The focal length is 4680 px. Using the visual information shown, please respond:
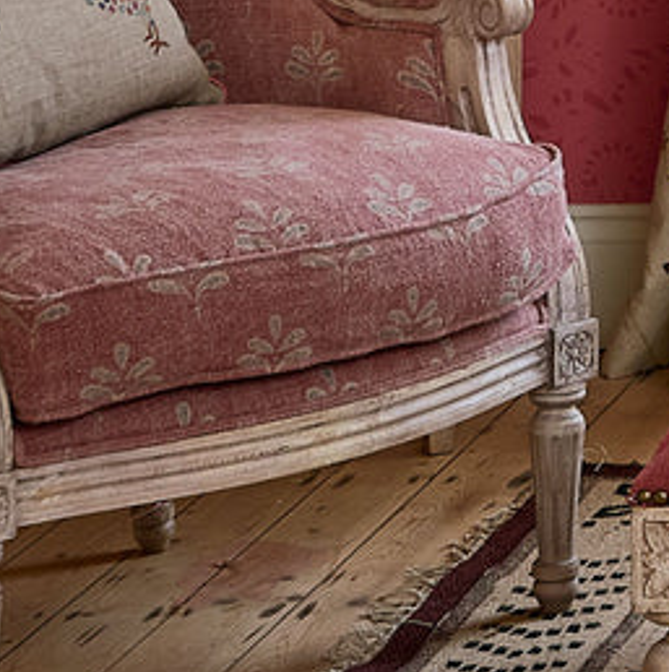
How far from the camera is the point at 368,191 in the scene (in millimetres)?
4309

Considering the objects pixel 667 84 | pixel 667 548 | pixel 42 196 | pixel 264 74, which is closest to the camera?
pixel 667 548

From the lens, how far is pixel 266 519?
17.8 feet

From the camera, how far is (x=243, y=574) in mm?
5095

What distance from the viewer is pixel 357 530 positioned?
5.35 meters

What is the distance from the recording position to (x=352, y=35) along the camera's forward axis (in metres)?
4.95

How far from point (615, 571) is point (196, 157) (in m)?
0.89

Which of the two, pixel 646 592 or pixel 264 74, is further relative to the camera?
pixel 264 74

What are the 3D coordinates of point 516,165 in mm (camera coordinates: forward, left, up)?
(4599, -179, 167)

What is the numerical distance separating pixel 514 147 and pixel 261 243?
23.8 inches

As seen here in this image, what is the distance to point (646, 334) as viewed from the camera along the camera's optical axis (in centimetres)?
646

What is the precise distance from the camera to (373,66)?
16.1 feet

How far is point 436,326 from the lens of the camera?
14.4 ft

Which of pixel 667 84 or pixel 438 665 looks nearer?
pixel 438 665

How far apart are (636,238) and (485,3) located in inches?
80.1

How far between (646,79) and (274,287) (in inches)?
104

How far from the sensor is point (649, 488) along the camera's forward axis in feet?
11.5

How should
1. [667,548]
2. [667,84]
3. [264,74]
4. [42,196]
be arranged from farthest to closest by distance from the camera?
[667,84]
[264,74]
[42,196]
[667,548]

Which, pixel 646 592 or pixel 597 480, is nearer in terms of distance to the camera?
pixel 646 592

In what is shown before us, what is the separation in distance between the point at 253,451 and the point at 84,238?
305mm

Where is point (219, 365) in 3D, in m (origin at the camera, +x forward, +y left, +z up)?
(4.11, 0.10, -0.03)

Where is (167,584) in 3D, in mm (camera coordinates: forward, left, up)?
(5048, 179, -267)

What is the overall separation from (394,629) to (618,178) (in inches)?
81.6
